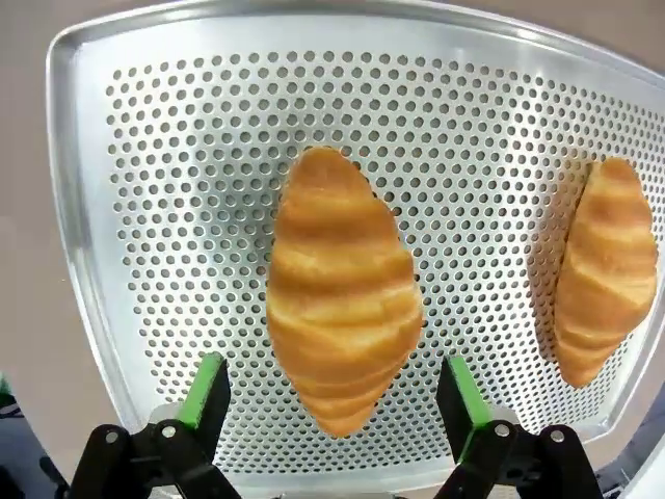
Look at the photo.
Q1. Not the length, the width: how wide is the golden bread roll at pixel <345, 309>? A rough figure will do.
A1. 6 cm

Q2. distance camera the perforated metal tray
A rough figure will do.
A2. 15 cm

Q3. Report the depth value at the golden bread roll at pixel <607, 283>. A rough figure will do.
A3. 16 cm

